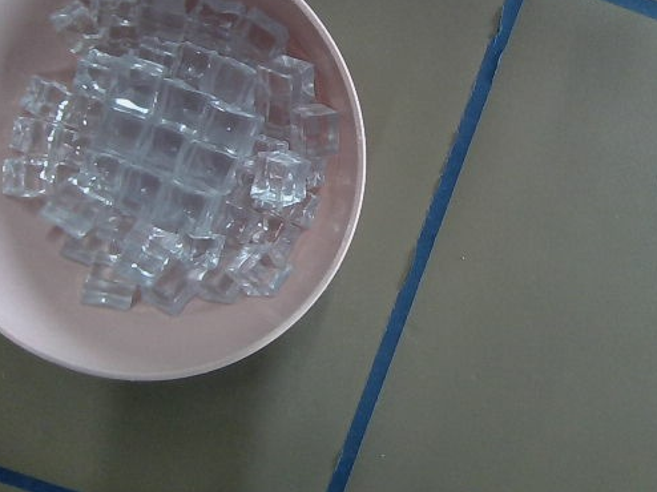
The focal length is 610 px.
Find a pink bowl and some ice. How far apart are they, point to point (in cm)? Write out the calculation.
Pink bowl: at (25, 289), depth ≈ 30.6 cm
Ice: at (279, 169), depth ≈ 31.9 cm
Difference across the image ≈ 13.8 cm
Depth difference = 31.9 - 30.6 = 1.3 cm
Total distance = √(difference across the image² + depth difference²) = √(13.8² + 1.3²) = 13.9 cm
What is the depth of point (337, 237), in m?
0.290
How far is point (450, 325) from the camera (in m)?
0.376
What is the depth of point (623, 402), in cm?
38.1
